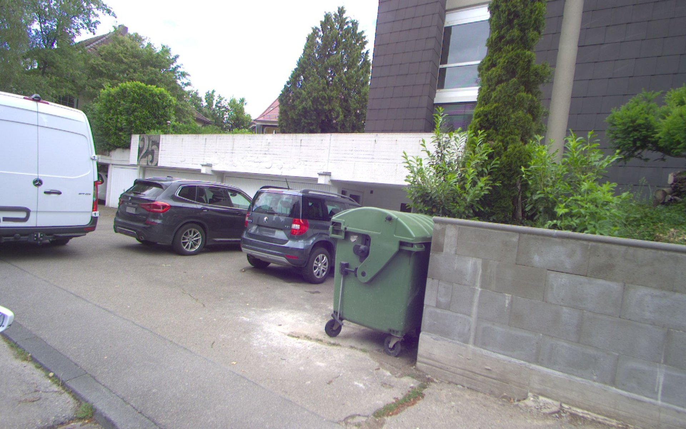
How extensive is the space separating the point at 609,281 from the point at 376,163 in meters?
7.40

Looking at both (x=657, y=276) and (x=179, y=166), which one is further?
(x=179, y=166)

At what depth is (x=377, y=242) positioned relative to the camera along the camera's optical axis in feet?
11.4

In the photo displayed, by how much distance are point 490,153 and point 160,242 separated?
6.49 meters

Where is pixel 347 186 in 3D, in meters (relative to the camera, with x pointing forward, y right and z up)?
(11.30, 0.08, 1.16)

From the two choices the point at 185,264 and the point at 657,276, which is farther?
the point at 185,264

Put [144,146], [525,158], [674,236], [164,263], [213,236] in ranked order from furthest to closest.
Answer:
[144,146], [213,236], [164,263], [525,158], [674,236]

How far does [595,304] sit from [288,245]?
456cm

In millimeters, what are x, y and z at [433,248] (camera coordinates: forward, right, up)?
(3295, 829, -225)

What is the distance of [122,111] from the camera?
16.5 m

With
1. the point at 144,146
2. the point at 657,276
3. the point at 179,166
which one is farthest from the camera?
the point at 144,146

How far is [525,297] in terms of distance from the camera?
2.94 meters

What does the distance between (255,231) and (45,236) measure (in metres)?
3.44

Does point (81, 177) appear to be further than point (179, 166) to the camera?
No

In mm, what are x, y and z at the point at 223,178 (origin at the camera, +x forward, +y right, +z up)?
(13741, -4721, 1726)

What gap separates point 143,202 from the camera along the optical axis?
7.39m

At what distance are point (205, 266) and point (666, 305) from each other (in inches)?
264

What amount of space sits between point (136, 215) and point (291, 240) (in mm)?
3618

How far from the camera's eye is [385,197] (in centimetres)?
1201

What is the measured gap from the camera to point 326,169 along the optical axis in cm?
1054

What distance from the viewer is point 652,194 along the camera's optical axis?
5670mm

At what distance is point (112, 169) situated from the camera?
18114mm

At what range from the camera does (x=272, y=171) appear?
11660 millimetres
